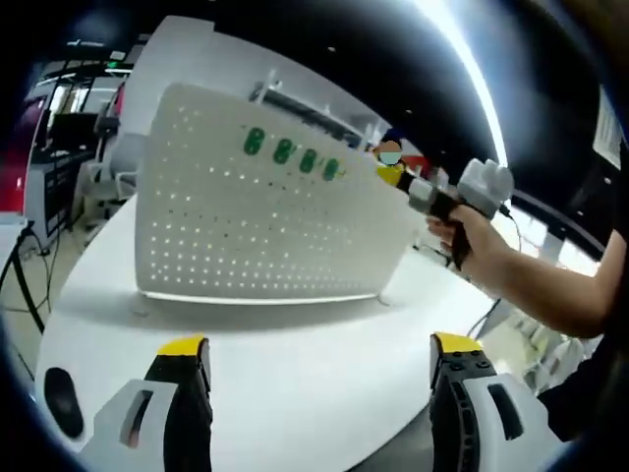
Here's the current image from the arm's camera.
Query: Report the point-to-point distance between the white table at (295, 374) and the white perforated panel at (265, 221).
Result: 27.0 cm
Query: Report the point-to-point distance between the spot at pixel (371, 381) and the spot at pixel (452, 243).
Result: 29.1 cm
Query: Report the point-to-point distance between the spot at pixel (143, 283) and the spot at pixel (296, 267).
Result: 32.2 cm
